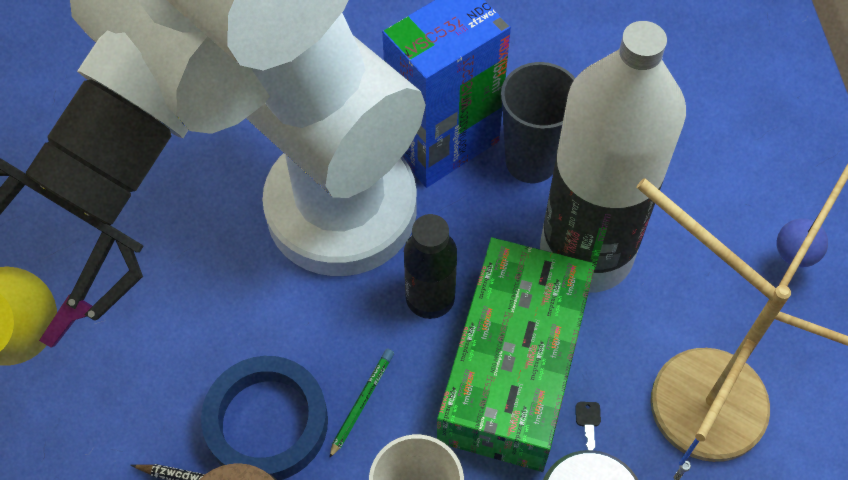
### Compare the depth of point x=31, y=318 and the cup at x=535, y=105. Which is farther?
the cup at x=535, y=105

### Which of the bottle at x=430, y=267 or point x=417, y=204 is the shorter distance from the camera?
the bottle at x=430, y=267

### Give me the range from the camera to the pencil at x=361, y=401. Report lengths in cm.
about 95.1 cm

### What distance is point x=430, y=97 from the camera at, in cm?
about 93.4 cm

### Point x=443, y=16 is how far from the camera, in cm?
about 93.5 cm

